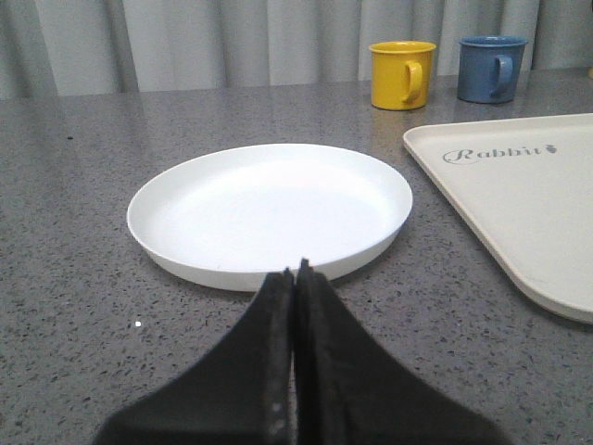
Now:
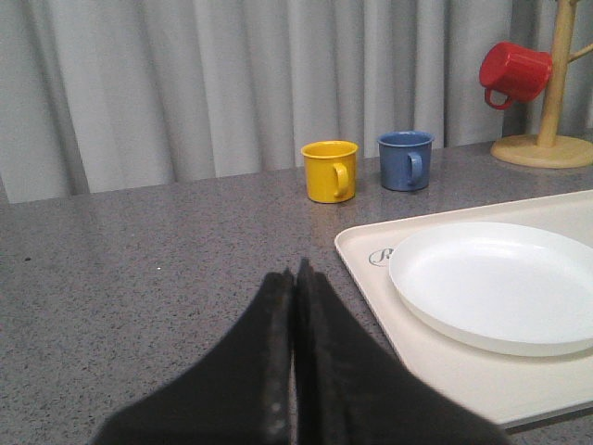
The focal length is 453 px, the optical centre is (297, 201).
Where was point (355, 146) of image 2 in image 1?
[433, 45]
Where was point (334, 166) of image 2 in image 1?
[408, 63]
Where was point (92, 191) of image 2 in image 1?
[141, 90]
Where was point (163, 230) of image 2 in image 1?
[211, 123]
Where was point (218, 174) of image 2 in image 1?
[272, 83]
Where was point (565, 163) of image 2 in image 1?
out of view
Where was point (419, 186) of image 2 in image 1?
[503, 99]
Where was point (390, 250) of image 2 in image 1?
[469, 151]
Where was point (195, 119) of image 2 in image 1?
[253, 17]
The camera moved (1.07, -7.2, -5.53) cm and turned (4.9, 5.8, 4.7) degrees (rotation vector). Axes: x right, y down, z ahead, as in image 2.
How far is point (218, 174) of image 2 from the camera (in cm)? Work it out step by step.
Match in image 1: (272, 83)
Lens distortion: small
Without the rotation = (272, 83) rotated by (-4.9, -5.8, -4.7) degrees = (218, 127)
Shift in y = 127 − 174 = -47 px
Pixels from centre = 127 − 201 = -74 px
Depth = (focal length × move down − pixels from centre × move ahead) / shift = (453 × (-7.2) − (-74) × (-5.53)) / (-47) = (-3261.6 − 409.22) / (-47) = -3670.82 / (-47) = 78.1 cm
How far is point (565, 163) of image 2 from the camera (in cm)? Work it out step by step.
Match in image 1: out of view, so can't triangulate
Estimated depth ≈ 67.2 cm
